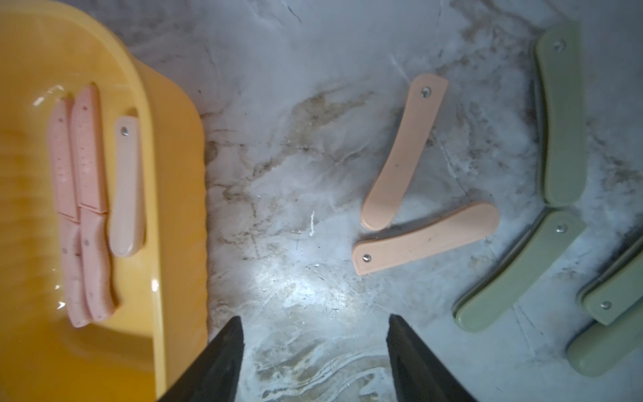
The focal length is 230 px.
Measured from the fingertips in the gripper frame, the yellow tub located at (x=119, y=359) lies 167mm to the left, 108mm down and 49mm forward.
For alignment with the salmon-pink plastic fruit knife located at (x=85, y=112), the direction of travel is left.
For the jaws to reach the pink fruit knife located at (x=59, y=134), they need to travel 195mm to the left, 53mm up and 107mm forward.
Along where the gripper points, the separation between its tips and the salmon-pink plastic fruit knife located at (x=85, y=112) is 109mm.
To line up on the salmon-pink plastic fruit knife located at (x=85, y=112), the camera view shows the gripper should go up.
